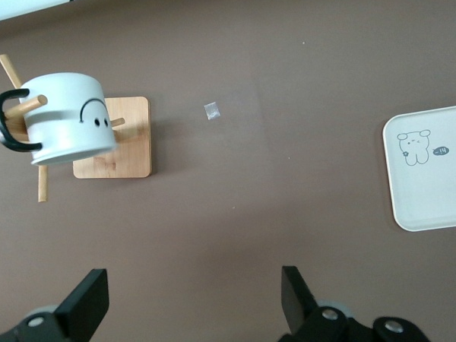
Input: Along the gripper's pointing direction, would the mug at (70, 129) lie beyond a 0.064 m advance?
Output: yes
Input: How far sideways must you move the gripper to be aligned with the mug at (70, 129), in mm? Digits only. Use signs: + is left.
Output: +145
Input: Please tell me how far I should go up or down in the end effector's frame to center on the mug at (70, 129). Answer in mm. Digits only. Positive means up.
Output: +85
